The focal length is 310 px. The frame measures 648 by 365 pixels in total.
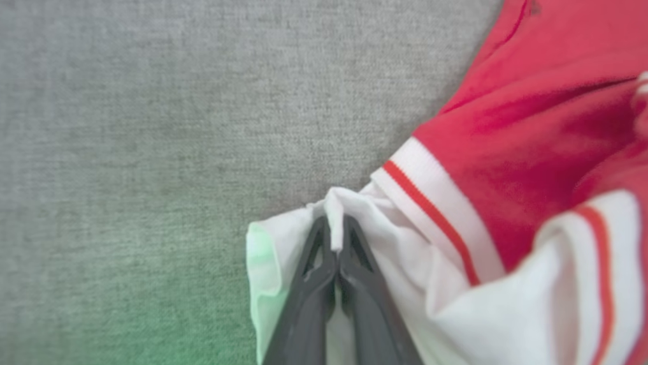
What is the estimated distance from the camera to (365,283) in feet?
0.239

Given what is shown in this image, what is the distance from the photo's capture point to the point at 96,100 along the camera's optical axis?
0.097 meters

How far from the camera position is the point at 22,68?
97 millimetres

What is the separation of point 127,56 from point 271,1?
51mm

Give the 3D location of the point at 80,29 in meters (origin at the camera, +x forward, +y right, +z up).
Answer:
(0.101, -0.079, 0.050)

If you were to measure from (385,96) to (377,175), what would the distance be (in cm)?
2.9

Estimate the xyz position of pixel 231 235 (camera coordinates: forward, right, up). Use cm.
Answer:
(9.6, -2.8, -1.6)

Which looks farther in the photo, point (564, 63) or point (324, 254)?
point (564, 63)

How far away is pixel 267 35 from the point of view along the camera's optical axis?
10.6 centimetres

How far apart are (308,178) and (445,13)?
0.083 m

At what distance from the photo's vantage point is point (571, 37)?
114mm

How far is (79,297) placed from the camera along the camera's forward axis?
0.090 m

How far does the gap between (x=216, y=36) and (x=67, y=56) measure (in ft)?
0.154

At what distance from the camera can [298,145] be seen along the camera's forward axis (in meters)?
0.101

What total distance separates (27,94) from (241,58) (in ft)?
0.218

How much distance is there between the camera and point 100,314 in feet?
0.297

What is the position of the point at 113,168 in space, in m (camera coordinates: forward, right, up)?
(0.094, -0.062, 0.004)

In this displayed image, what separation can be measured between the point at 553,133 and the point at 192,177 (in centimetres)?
12.1

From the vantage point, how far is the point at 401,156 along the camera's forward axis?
0.325 ft
